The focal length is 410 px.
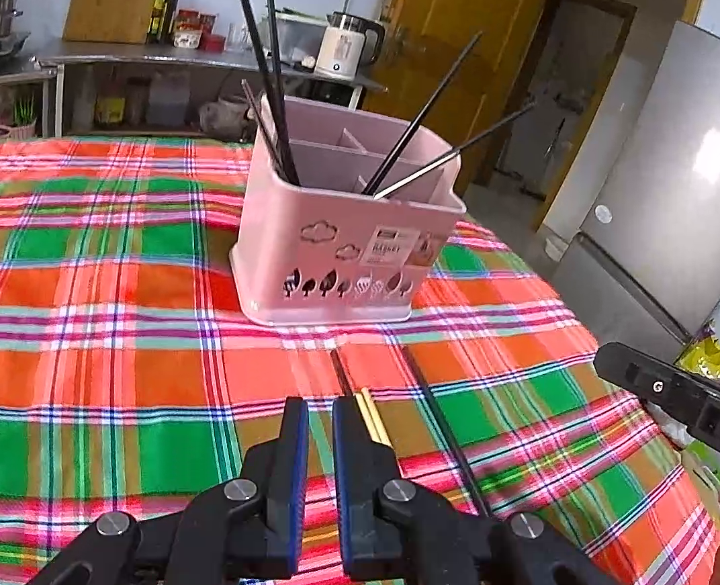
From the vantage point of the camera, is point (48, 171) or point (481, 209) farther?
point (481, 209)

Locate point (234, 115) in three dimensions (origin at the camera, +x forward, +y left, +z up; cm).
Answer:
(146.6, 48.3, 69.9)

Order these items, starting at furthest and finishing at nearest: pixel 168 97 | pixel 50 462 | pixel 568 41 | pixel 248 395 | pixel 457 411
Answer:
pixel 568 41 → pixel 168 97 → pixel 457 411 → pixel 248 395 → pixel 50 462

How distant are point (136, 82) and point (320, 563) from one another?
158.9cm

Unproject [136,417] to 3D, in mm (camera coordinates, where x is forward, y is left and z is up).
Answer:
(198, 123, -70)

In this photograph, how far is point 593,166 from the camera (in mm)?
2571

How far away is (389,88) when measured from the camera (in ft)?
5.056

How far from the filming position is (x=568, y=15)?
266.2cm

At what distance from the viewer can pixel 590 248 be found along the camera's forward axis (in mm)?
1105

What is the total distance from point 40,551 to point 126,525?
138 mm

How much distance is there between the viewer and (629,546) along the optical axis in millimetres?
220

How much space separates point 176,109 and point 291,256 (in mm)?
1429

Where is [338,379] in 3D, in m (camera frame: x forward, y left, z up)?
(0.275, 0.014, -0.059)

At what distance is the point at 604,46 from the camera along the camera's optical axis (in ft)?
8.326

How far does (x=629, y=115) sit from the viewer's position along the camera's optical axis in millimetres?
2239

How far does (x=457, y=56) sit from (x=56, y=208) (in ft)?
5.776

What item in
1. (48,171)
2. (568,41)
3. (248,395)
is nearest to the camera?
(248,395)

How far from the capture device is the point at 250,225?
299 mm

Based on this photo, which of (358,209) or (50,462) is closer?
(50,462)

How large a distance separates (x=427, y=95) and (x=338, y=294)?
64.22 inches

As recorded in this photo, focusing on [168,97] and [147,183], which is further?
[168,97]

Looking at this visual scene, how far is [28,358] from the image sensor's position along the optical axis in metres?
0.190
